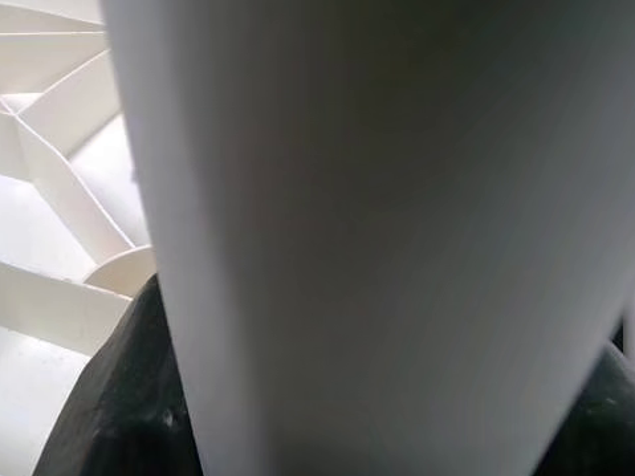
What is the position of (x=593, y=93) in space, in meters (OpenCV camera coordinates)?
(0.023, -0.012, 0.045)

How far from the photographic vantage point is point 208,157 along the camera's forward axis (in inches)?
2.01

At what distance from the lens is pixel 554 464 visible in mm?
65

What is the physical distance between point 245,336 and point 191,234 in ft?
0.041

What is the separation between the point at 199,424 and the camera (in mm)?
63

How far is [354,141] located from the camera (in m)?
0.046

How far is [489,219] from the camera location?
0.050 meters

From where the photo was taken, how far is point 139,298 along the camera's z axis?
0.232 feet

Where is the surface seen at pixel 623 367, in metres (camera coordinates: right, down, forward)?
(0.037, 0.015, 0.067)

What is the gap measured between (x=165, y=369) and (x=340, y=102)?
0.037 metres

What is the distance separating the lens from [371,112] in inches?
1.77

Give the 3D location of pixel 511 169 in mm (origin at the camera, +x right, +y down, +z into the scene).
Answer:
(17, -6, 47)

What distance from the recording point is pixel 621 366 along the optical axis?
6.7 cm

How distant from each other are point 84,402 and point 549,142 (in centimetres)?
5.5

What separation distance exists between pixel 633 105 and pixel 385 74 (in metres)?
0.022

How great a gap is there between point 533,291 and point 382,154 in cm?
2.2

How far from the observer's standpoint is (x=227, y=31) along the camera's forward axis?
4.5 centimetres
